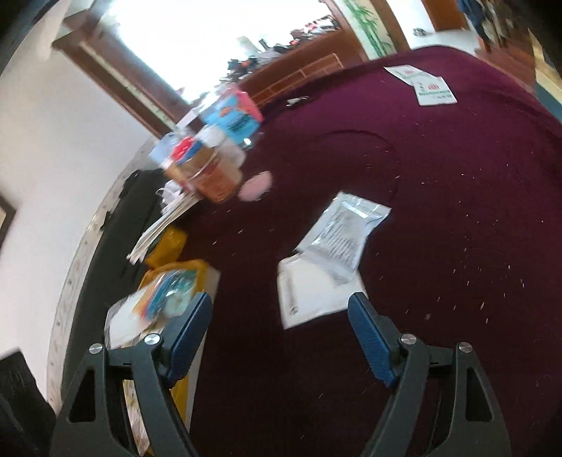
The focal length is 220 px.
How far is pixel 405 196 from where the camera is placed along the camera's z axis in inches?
7.44

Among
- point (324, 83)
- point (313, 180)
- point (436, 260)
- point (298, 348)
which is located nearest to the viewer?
point (436, 260)

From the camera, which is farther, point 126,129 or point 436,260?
point 126,129

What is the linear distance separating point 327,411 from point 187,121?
4.947 ft

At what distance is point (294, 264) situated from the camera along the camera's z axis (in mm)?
218

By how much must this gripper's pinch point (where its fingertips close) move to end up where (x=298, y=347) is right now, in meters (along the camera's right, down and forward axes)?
(0.016, 0.062, 0.043)

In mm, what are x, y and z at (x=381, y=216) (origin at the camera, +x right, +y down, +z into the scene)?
(99, -19, 193)

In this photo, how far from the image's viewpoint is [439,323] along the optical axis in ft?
0.385

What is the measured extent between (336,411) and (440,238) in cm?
16.5

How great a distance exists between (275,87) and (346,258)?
1110mm

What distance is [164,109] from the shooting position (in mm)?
1155

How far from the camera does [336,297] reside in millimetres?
176

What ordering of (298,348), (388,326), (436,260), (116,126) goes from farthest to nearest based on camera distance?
(116,126) > (298,348) > (436,260) > (388,326)

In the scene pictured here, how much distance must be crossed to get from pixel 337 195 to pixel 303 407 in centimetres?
22.3

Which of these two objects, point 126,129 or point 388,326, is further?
point 126,129

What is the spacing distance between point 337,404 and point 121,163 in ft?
5.915

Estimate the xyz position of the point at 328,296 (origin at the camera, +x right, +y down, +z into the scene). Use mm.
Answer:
(42, 53, 179)

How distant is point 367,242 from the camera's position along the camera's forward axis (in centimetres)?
19.1

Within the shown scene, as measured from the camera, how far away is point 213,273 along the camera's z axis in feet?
0.917

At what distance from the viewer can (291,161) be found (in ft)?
1.111

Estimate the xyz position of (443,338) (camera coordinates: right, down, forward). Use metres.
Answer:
(0.118, 0.074, 0.109)

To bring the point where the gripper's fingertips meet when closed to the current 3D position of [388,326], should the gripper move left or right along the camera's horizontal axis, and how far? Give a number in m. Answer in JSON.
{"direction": "right", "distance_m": 0.046}

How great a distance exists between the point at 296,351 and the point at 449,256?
6.08 inches

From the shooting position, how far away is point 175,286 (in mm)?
265

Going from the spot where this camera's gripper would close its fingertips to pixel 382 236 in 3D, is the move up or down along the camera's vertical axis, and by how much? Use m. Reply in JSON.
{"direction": "up", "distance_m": 0.036}

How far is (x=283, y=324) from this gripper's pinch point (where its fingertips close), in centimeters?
8.1

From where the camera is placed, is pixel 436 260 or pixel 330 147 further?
pixel 330 147
